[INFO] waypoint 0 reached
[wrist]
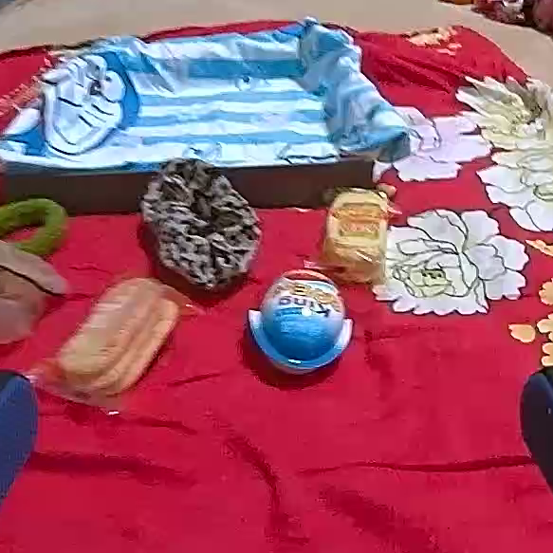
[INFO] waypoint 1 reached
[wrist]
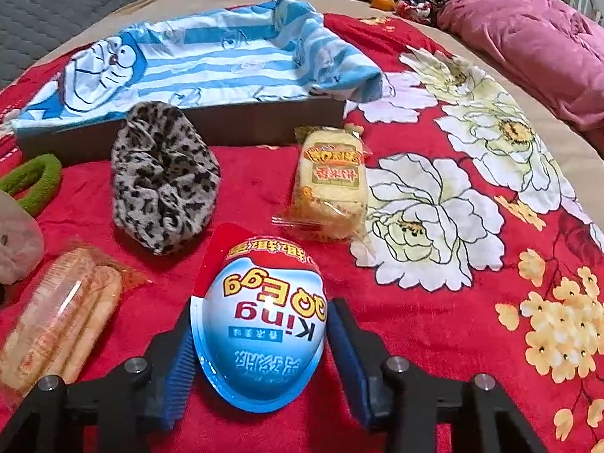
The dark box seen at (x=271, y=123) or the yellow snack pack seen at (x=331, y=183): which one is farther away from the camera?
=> dark box
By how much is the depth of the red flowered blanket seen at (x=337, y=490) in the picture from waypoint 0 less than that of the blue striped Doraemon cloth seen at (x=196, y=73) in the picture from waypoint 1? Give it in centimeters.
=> 8.3
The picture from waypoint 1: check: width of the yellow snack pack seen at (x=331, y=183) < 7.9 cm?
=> yes
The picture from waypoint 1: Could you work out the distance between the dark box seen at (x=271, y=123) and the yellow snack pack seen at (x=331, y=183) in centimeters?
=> 8.3
